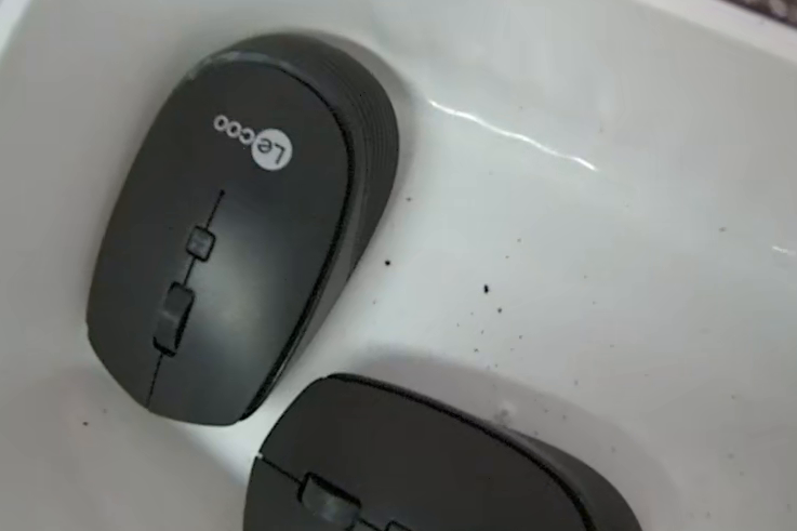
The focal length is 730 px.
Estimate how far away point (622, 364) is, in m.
0.19
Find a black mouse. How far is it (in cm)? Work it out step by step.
Location: (263, 173)
Opposite edges: (144, 404), (332, 44)
Apparent span = sqrt((332 - 144)**2 + (404 - 44)**2) = 406 px
Real span ~ 9.6 cm
Depth = focal length * real span / apparent span = 730 * 9.6 / 406 = 17.3 cm
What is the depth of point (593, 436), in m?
0.19
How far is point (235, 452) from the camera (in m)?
0.19
